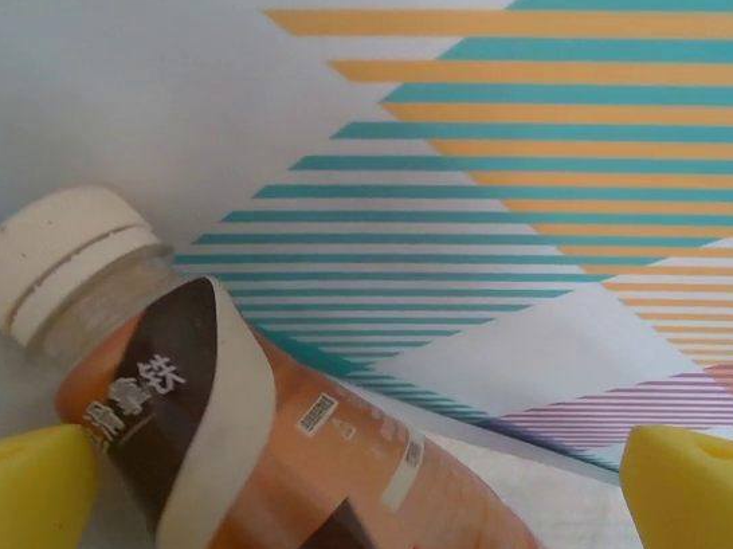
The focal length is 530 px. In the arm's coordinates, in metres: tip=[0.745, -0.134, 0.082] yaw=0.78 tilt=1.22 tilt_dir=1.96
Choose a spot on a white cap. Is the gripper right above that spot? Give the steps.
White cap: at (59, 259)
Spot straight below the gripper: (358, 453)
Offset right in the picture ≈ -0.051 m
Offset up in the picture ≈ 0.028 m
Picture right, in the arm's axes = (cos(yaw), sin(yaw)) = (cos(0.78), sin(0.78)) = (0.711, 0.703)
Picture up, in the arm's axes = (-sin(yaw), cos(yaw)) = (-0.703, 0.711)
Move = offset right * picture right + offset up * picture up = -0.051 * (0.711, 0.703) + 0.028 * (-0.703, 0.711) = (-0.056, -0.016) m
Target = tip + move = (0.745, -0.134) + (-0.056, -0.016) = (0.689, -0.150) m
Distance to move = sqrt((-0.056)^2 + (-0.016)^2) = 0.058 m
Lined up (within 0.02 m)? 0.058 >= 0.02, so no
